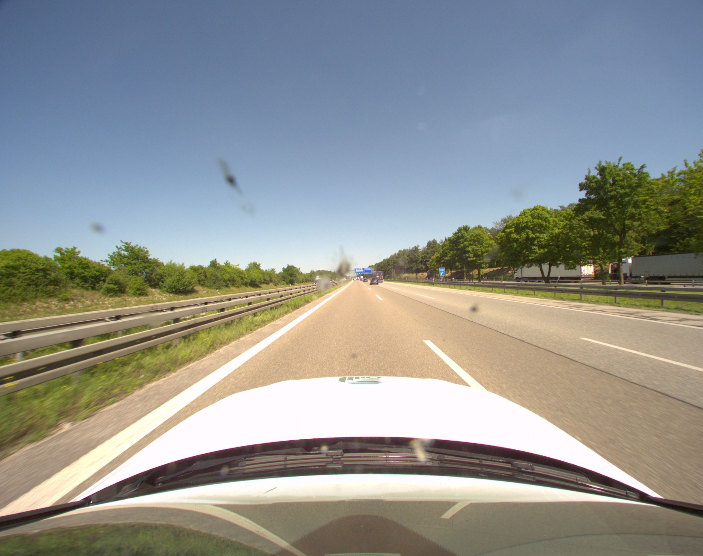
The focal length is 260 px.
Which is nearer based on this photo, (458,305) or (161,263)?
(458,305)

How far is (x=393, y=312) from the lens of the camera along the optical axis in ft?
36.9

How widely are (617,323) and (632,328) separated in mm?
840

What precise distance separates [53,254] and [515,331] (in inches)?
1847

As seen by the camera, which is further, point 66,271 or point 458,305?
point 66,271

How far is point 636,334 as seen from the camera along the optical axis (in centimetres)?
645

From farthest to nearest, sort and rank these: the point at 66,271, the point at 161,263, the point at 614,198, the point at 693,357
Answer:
the point at 161,263
the point at 66,271
the point at 614,198
the point at 693,357

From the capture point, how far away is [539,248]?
31972 mm

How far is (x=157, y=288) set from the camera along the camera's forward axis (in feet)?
137

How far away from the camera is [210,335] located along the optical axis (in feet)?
18.8

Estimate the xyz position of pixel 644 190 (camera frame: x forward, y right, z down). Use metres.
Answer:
(21.77, 23.85, -7.00)

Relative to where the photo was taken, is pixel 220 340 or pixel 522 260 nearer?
pixel 220 340

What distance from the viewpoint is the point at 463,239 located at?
162ft

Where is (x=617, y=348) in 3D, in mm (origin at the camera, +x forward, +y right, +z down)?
(5204, 5159, 1406)

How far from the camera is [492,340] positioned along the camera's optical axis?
6.10m

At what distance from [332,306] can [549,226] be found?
1230 inches

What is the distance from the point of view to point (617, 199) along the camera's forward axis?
25.3 metres

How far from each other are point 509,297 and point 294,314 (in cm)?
1494

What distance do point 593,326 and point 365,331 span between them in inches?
257

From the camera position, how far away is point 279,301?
1231cm

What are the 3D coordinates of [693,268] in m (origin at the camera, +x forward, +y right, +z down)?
(31.40, 40.19, -0.96)

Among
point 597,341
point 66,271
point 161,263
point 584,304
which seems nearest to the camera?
point 597,341

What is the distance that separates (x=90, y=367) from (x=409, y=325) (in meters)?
7.03
